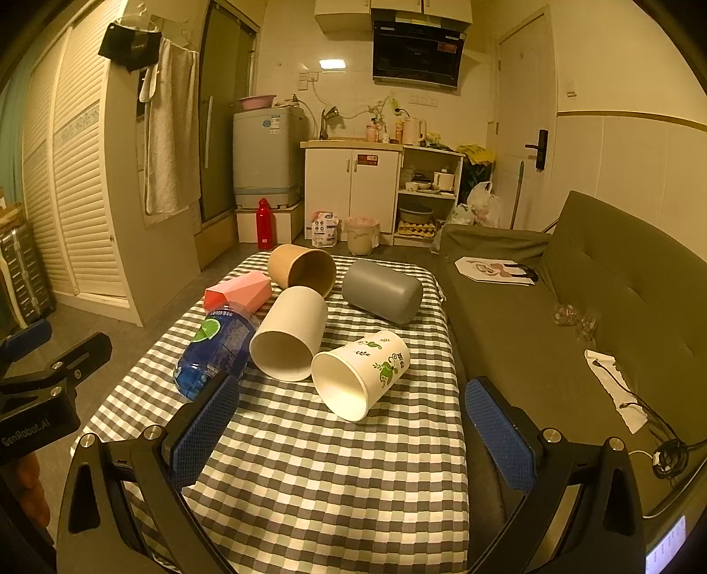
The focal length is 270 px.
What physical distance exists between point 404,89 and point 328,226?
1.415 meters

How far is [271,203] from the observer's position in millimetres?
1946

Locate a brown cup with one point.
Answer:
(303, 267)

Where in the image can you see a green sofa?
[588,309]

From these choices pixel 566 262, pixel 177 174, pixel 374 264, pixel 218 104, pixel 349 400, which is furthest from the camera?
pixel 218 104

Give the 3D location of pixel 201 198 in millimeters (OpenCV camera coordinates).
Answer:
(-1021, -660, 1548)

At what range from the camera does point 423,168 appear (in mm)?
1986

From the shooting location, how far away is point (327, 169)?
1882 millimetres

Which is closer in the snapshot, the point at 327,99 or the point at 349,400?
the point at 349,400

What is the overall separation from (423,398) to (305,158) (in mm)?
2006

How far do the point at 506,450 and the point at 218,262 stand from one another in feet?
6.534

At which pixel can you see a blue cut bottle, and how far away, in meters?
[217,349], 0.231 meters

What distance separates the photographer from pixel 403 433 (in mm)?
228

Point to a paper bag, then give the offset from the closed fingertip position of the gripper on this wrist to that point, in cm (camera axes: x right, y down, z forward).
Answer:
(495,270), offset (60.6, -15.0, 92.2)

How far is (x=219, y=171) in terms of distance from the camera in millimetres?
1692

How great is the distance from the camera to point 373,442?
22.1cm

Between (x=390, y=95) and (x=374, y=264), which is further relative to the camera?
(x=390, y=95)

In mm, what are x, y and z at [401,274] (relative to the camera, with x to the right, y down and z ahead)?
(67, -30, 375)

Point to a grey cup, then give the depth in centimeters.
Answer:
(382, 289), 36.7 centimeters

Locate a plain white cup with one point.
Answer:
(290, 334)

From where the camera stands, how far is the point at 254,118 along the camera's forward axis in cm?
159.7

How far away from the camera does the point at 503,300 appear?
85.9cm

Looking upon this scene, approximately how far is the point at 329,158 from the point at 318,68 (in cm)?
100.9
